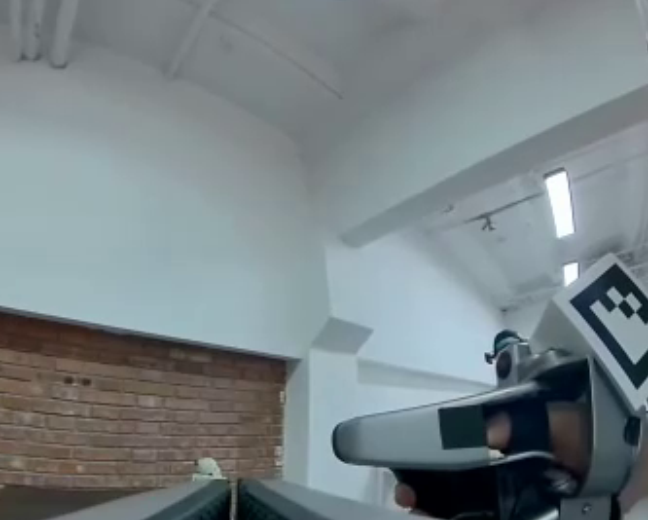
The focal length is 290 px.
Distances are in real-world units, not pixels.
The point at (195, 400) from the point at (178, 238), distance? Tell me briefly. -> roughly 0.85 metres
The point at (427, 285) from the point at (290, 61), distance? Tell me briefly. -> roughly 2.58 metres
The point at (436, 369) from the point at (41, 205), distance? Tell me briefly. -> roughly 3.50 metres
